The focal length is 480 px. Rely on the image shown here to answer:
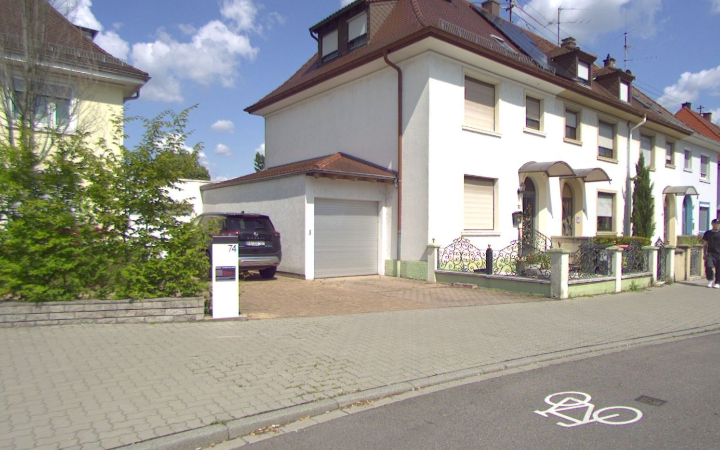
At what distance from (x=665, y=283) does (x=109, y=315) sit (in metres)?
13.1

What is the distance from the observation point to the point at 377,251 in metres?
14.2

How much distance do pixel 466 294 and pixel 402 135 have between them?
5.28 metres

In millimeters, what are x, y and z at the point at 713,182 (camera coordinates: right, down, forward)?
(20565, -2385, 27574)

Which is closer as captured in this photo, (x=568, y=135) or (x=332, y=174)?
(x=332, y=174)

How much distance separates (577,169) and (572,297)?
908 cm

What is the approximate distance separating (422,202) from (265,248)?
4.36 meters

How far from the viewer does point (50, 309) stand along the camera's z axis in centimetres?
627

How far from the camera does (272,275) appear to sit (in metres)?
12.8

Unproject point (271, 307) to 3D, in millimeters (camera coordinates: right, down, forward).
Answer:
(-1546, 1371, 8302)

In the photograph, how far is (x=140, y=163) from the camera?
6701 mm

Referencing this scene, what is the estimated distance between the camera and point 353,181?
13.5 m

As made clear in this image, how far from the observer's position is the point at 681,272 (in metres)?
13.6

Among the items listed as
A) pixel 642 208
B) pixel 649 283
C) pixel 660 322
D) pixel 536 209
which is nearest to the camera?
pixel 660 322

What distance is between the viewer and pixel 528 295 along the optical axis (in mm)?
10152

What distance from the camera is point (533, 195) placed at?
53.8ft

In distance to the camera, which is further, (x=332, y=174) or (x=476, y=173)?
(x=476, y=173)

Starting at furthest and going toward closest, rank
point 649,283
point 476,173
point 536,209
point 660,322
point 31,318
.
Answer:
point 536,209, point 476,173, point 649,283, point 660,322, point 31,318

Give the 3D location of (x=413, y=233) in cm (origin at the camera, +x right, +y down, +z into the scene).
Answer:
(149, 23, 1329)

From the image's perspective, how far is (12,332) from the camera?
5.87 metres

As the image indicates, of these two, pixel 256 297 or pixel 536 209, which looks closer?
pixel 256 297

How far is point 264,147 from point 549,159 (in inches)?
441

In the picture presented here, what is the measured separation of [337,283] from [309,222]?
181cm
